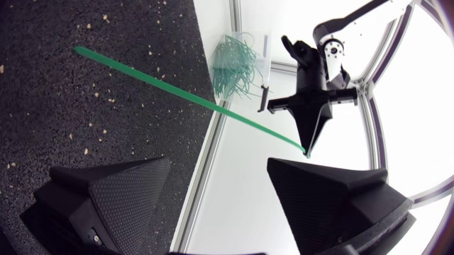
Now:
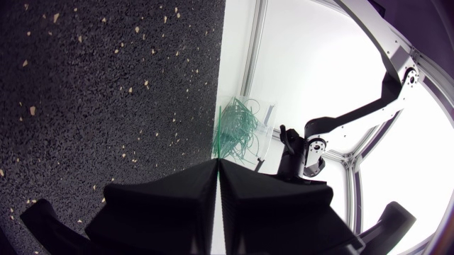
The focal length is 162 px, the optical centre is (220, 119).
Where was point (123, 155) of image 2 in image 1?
[96, 94]
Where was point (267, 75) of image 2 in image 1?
[255, 8]
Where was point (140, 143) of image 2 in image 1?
[113, 79]
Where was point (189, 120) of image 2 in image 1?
[171, 53]
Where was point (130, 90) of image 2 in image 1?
[88, 26]
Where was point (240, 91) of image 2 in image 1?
[231, 27]
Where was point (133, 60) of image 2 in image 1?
[86, 0]
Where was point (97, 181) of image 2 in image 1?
[72, 129]
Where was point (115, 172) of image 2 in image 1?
[91, 115]
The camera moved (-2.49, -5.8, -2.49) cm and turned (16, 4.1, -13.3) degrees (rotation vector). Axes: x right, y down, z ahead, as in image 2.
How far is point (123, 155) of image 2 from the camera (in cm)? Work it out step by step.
Same point in image 1: (96, 94)
Lens distortion: too large to triangulate
Depth by eye ≈ 14.9 cm
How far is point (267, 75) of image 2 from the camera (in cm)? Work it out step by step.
Same point in image 1: (255, 8)
Lens distortion: too large to triangulate
Depth by eye ≈ 70.0 cm
